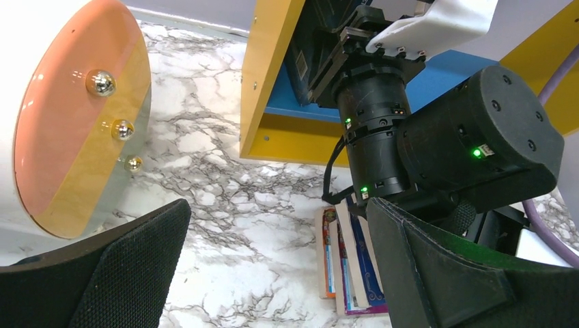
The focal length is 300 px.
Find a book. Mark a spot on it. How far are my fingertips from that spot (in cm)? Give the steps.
Where the fingertips would meet: at (277, 204), depth ≈ 14.9 cm
Book: at (326, 213), depth ≈ 46.0 cm
Forward = object depth - fingertip depth = 46.0 - 14.9 = 31.1 cm
Right of the fingertips ≈ 6.1 cm
Down from the fingertips ≈ 5.3 cm
Total distance = √(forward² + right² + down²) = √(31.1² + 6.1² + 5.3²) = 32.1 cm
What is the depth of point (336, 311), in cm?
43.0
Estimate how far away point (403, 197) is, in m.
0.196
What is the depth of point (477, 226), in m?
0.206
